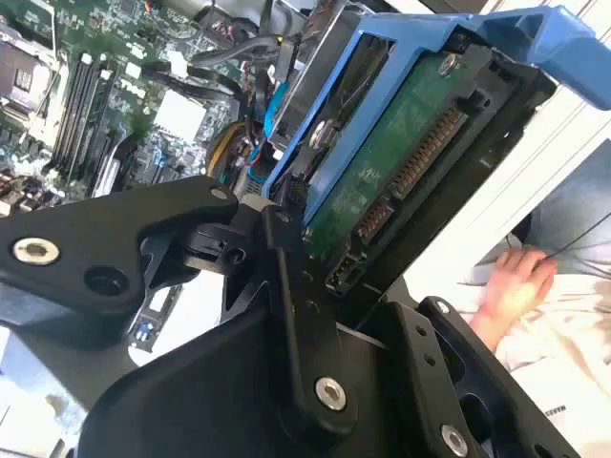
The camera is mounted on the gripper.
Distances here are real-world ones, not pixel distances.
pixel (x=96, y=271)–pixel (x=47, y=341) distance: 0.5 in
pixel (x=114, y=273) distance from lens: 2.7 in
pixel (x=64, y=193) depth (from camera): 17.8 in
viewer distance to pixel (x=312, y=364): 2.7 in
pixel (x=47, y=341) camera distance: 2.5 in
pixel (x=19, y=256) z distance from camera: 2.4 in
real distance pixel (x=312, y=364) to pixel (x=19, y=256): 2.1 in
